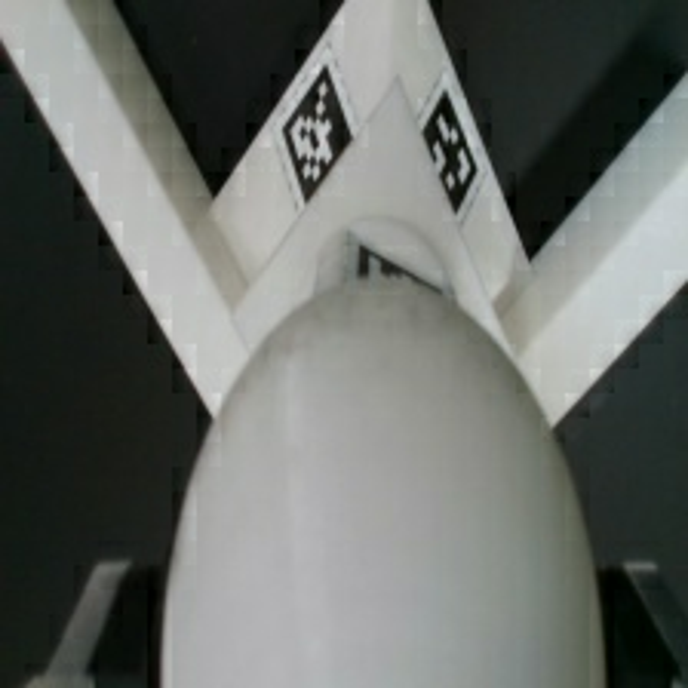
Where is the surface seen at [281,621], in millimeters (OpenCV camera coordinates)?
(-8, 20, 60)

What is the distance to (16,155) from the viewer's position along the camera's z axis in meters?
0.184

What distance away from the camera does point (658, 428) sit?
8.08 inches

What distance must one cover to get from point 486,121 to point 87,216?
0.154 m

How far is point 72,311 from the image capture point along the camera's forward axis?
0.197m

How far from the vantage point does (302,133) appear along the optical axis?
0.165m

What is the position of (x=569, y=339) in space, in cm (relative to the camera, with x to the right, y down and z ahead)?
(7.5, 0.0, 16.4)

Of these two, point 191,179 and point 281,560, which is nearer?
point 281,560

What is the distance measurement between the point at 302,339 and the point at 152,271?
110 mm

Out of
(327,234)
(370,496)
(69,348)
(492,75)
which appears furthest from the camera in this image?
(69,348)

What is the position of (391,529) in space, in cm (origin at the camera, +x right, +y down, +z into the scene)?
(0.5, 1.3, 6.0)

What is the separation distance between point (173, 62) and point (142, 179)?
3.4 cm

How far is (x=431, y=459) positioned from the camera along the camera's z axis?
0.204 ft

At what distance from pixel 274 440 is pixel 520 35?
0.146 m

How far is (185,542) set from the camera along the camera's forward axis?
0.071 meters

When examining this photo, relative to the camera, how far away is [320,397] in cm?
6.5

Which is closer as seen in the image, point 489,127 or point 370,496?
point 370,496

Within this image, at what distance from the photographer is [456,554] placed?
0.060 m

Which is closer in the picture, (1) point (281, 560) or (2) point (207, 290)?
(1) point (281, 560)

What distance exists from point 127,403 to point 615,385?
20.4 centimetres

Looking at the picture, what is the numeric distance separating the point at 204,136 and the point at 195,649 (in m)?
0.137

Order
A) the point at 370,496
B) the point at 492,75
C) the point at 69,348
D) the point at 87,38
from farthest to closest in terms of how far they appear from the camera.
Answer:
1. the point at 69,348
2. the point at 492,75
3. the point at 87,38
4. the point at 370,496

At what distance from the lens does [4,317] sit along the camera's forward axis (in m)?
0.198
